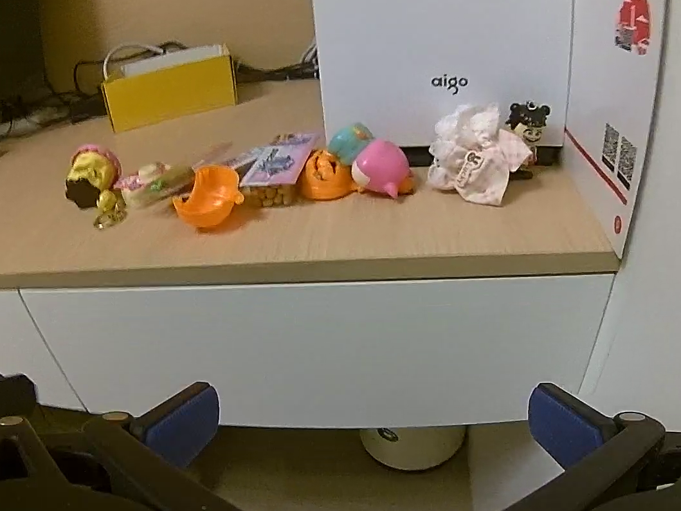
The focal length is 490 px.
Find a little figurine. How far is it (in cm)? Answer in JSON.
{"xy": [382, 165], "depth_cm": 32.6}
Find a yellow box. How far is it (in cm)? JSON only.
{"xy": [203, 83], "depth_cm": 53.5}
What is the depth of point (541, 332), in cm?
30.3
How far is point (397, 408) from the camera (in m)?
0.352
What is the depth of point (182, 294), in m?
0.302
